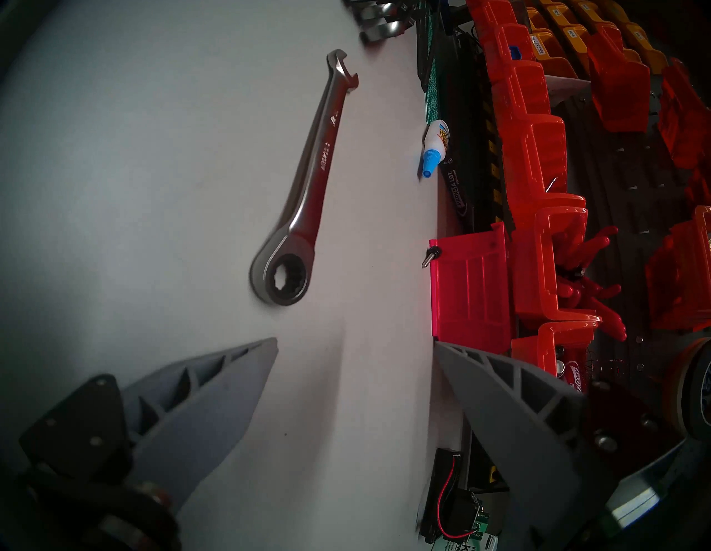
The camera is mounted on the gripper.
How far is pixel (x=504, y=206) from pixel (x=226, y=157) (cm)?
Just about 58.6cm.
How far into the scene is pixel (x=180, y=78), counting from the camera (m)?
Somewhere near 0.087m.
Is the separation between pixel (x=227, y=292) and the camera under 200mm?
yes
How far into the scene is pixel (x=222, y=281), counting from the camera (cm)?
Close to 10.0cm.
